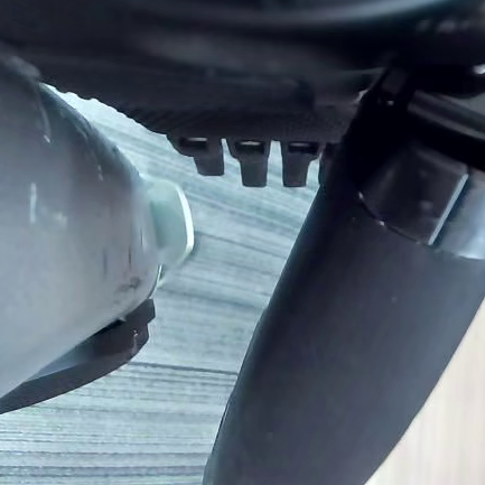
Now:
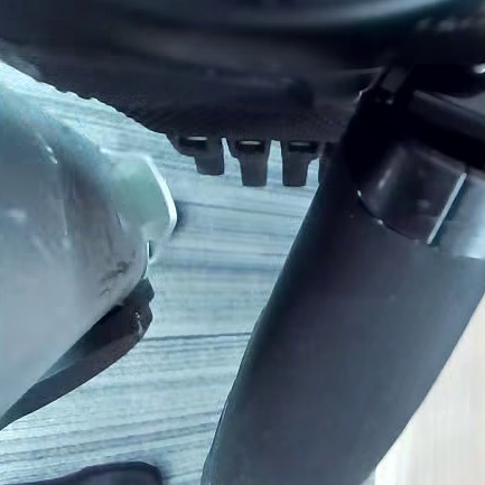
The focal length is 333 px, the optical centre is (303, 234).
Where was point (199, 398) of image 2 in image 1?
[176, 435]
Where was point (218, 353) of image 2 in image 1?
[204, 389]
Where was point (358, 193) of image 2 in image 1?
on the gripper
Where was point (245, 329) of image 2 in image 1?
[233, 367]
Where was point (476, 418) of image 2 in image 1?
out of view
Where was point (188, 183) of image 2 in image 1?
[205, 215]
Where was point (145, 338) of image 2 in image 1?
[133, 362]
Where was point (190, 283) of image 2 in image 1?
[189, 312]
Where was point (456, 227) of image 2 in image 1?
moved
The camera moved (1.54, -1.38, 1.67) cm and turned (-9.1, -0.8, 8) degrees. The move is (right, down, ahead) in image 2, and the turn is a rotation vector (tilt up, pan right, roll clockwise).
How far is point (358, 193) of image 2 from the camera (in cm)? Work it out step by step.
In image 1: it moves with the camera, so can't triangulate
Estimated depth: about 4.8 cm
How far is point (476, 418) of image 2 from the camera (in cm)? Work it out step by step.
In image 1: out of view, so can't triangulate
Estimated depth: about 61.4 cm
